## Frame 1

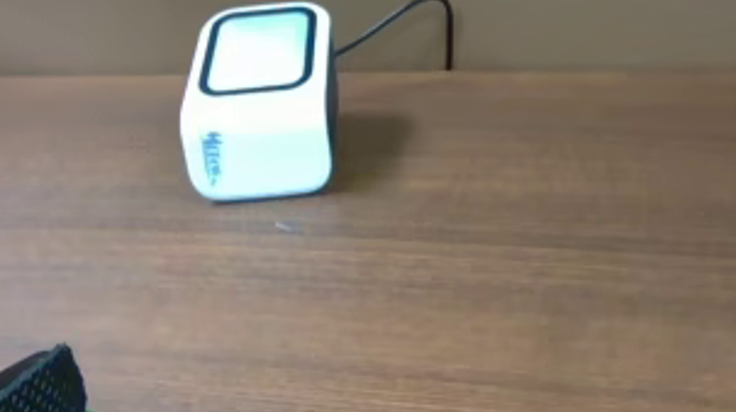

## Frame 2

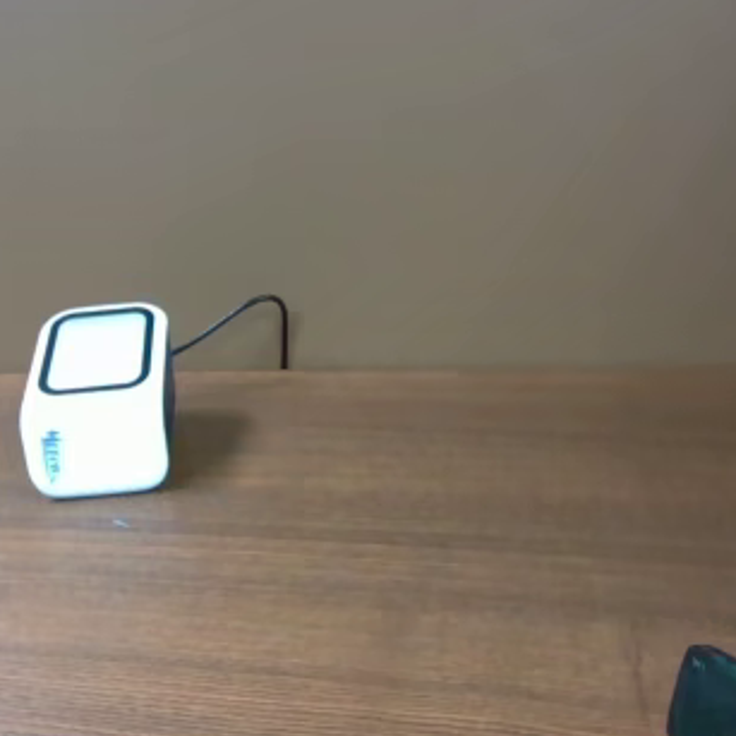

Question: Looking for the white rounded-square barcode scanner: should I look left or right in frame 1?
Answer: Left.

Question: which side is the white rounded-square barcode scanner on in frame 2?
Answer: Left.

